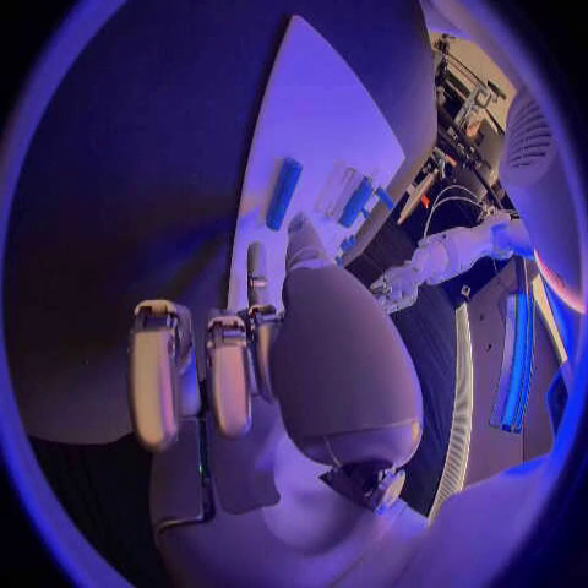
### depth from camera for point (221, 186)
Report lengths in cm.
about 9.4 centimetres

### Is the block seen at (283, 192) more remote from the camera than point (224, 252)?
nope

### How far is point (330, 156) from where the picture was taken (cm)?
about 13.8 centimetres

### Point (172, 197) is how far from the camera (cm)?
about 7.5 centimetres

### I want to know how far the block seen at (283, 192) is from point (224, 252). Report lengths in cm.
about 6.7 centimetres

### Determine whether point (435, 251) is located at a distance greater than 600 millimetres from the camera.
nope

